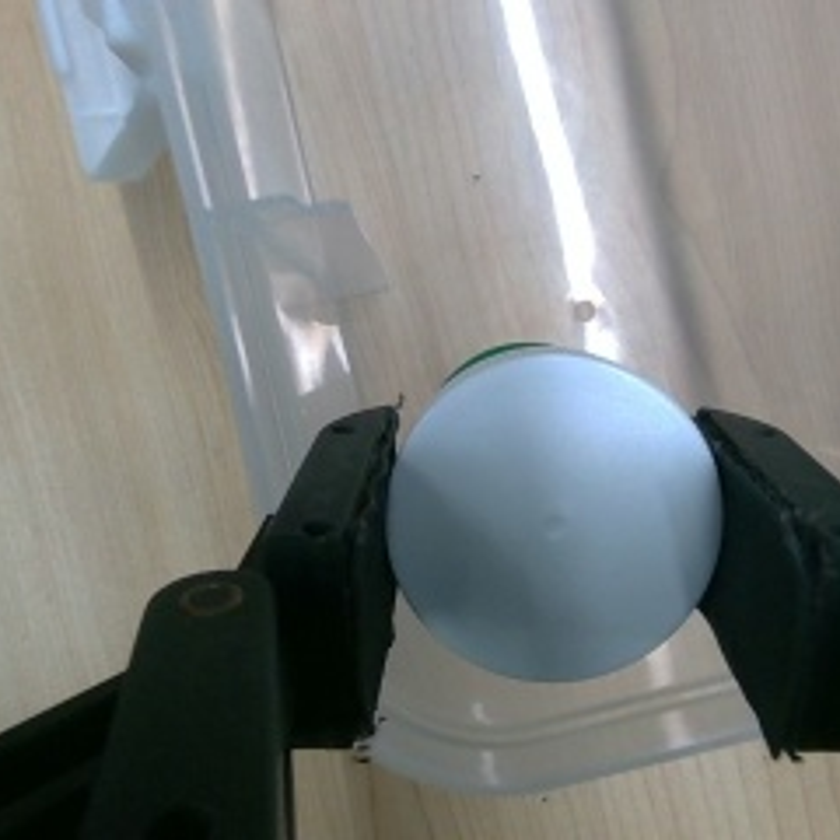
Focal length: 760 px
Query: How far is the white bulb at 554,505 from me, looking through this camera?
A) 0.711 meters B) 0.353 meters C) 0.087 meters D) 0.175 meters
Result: C
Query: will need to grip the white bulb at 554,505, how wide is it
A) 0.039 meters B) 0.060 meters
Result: A
